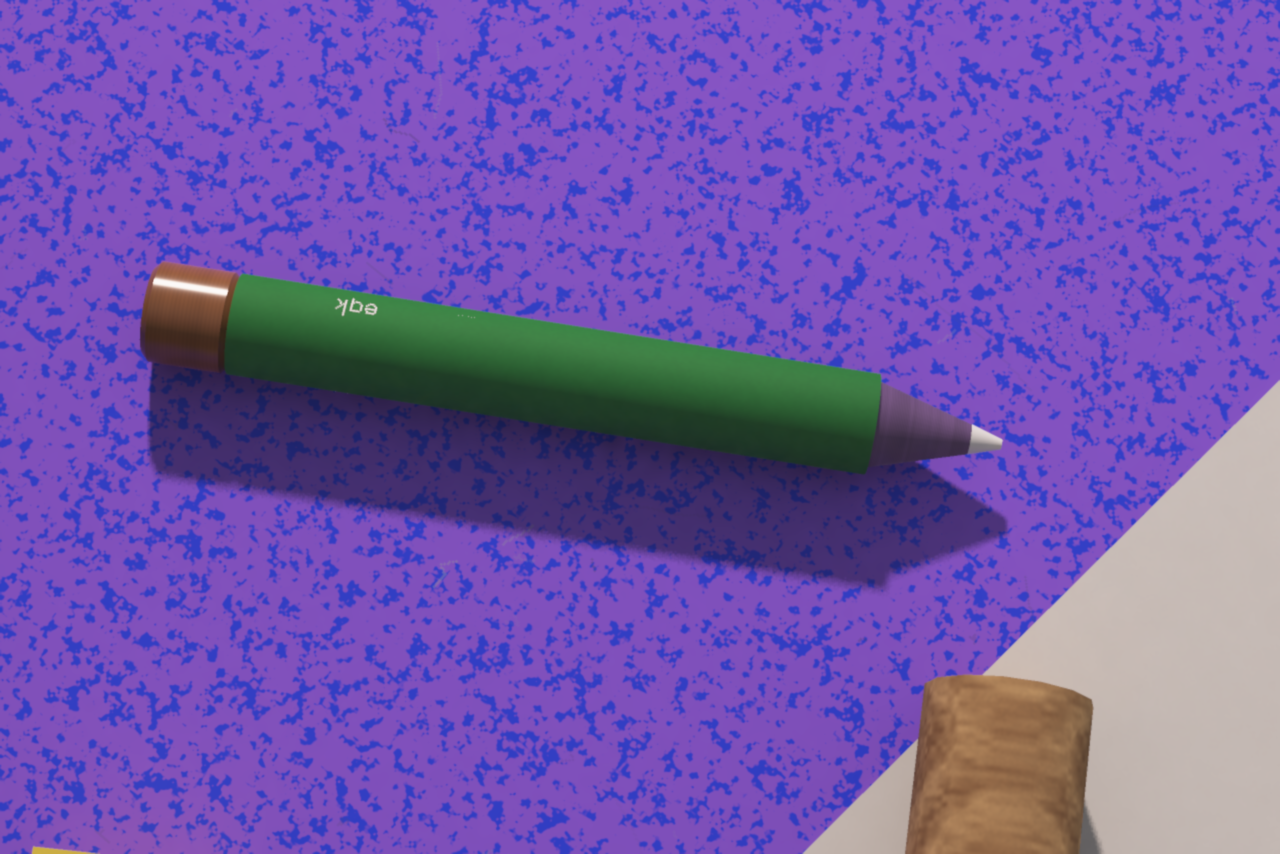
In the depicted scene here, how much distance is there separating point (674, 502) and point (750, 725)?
3.6cm

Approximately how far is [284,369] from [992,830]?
12.5 cm

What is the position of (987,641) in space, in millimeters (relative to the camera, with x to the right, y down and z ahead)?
(53, 33, 438)

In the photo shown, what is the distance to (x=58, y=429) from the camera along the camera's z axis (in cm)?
44.1

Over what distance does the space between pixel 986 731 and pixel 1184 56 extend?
0.125 m

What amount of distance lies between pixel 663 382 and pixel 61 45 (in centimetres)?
11.3

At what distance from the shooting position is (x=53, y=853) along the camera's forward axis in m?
0.403

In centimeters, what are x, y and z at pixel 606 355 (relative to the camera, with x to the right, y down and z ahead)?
(-0.5, -1.1, 43.2)

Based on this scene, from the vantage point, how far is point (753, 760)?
16.98 inches

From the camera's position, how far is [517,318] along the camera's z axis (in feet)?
1.432

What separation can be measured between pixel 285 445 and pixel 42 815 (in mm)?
66

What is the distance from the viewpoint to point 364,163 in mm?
455

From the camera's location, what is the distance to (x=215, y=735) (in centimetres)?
42.9

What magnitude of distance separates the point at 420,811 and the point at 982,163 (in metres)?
0.136

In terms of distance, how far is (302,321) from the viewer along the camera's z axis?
43.1 centimetres

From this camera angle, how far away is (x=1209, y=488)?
446 millimetres

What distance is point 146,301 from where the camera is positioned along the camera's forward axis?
0.432 metres

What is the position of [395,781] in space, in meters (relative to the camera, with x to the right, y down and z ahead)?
(-0.036, 0.053, 0.428)
